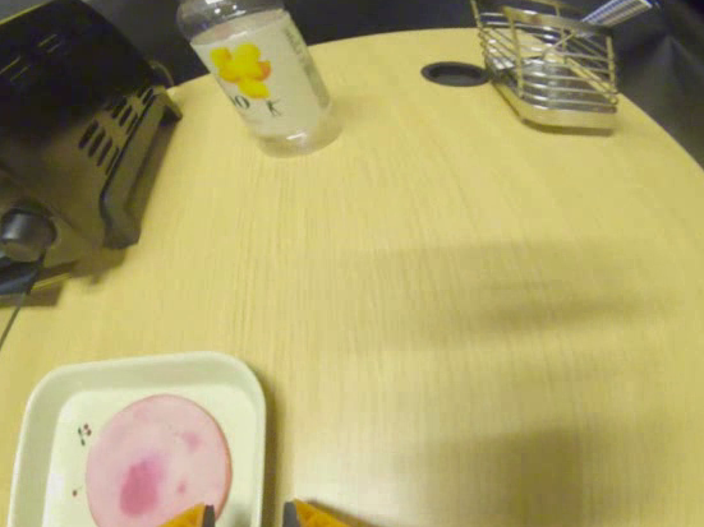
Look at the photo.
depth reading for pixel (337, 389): 16.2 cm
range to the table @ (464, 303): 17.9 cm
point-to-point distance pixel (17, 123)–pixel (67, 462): 22.0 cm
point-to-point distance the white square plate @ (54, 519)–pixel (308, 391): 16.0 cm
